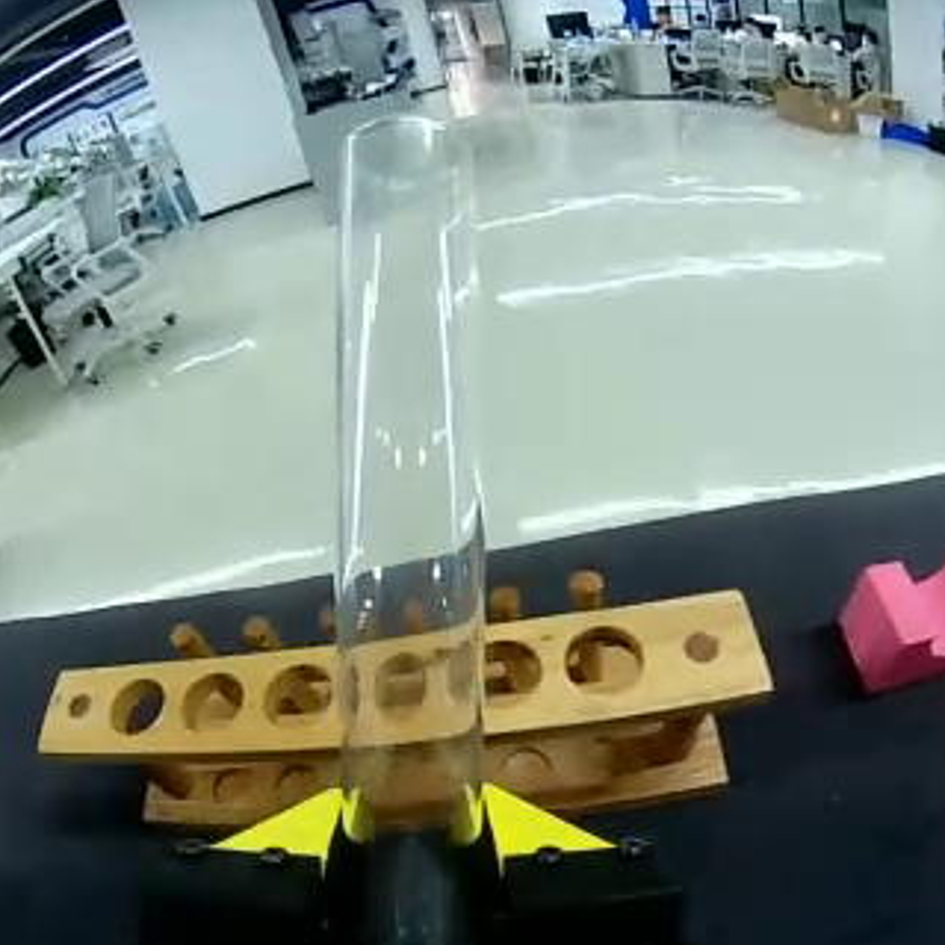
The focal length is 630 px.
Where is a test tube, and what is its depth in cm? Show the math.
Location: (394, 692)
Edges: (338, 655), (479, 655)
Apparent span = 479 - 338 = 141 px
True span: about 2.2 cm
Distance = focal length * true span / apparent span = 630 * 2.2 / 141 = 9.8 cm
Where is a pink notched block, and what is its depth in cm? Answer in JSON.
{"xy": [913, 630], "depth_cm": 19.1}
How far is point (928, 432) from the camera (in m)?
1.408
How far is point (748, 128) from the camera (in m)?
3.702
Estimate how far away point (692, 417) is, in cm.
162.0
